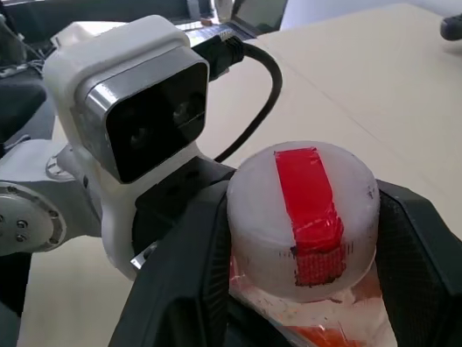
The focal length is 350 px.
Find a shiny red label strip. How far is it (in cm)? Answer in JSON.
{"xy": [318, 228], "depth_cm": 7.5}
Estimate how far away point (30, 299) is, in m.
0.28
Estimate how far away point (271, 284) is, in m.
0.08
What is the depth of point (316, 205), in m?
0.08
